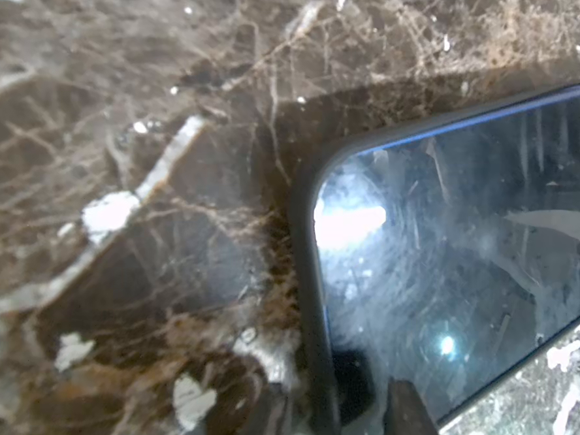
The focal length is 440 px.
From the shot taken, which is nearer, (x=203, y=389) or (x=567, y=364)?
(x=203, y=389)

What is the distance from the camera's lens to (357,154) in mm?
89

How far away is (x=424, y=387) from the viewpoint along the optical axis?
10.8cm

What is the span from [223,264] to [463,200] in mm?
58

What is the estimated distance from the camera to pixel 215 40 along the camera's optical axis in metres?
0.091

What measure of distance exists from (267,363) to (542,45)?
12.9 centimetres

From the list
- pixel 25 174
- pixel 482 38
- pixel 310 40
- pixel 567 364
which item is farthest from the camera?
pixel 567 364

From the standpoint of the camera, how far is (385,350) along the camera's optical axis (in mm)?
101

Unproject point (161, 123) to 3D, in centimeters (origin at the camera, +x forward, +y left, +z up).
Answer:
(8.8, 2.5, 1.8)

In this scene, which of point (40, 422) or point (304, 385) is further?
point (304, 385)

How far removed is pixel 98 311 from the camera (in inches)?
3.43

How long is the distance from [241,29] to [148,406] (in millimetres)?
73

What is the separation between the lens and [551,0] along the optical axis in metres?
0.138

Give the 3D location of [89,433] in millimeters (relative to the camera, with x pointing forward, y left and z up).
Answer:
(89, 35, -35)

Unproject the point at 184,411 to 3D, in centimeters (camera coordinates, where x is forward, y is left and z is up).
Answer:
(9.6, 2.0, -3.5)

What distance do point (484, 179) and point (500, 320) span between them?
0.038m

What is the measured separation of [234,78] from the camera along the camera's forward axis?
0.305 feet

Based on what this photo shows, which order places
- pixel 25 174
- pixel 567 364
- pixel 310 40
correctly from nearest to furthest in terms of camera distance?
pixel 25 174 < pixel 310 40 < pixel 567 364

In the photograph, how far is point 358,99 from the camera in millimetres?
107

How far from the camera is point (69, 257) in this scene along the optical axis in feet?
0.276

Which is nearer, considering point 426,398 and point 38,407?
point 38,407

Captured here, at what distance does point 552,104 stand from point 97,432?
0.429ft

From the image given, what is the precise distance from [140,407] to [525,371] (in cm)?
12.0
